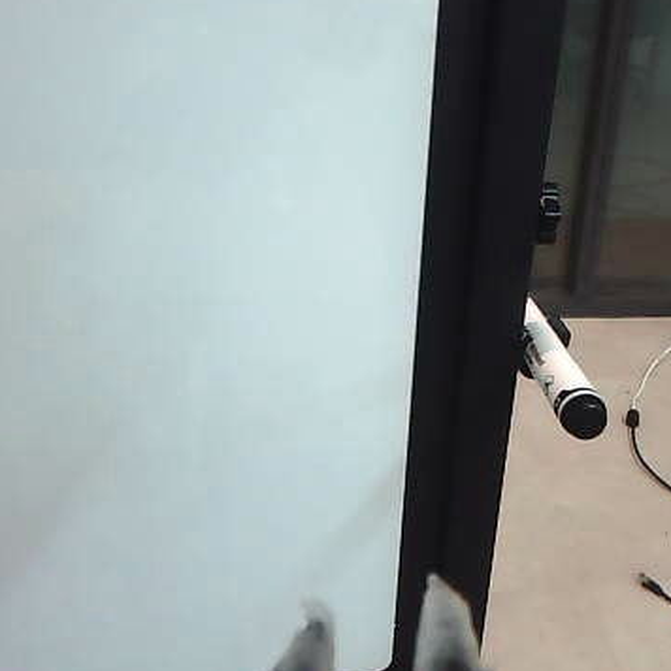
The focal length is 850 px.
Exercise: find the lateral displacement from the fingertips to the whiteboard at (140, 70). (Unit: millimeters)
left: 89 millimeters
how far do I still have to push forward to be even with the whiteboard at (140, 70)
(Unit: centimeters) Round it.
about 19 centimeters
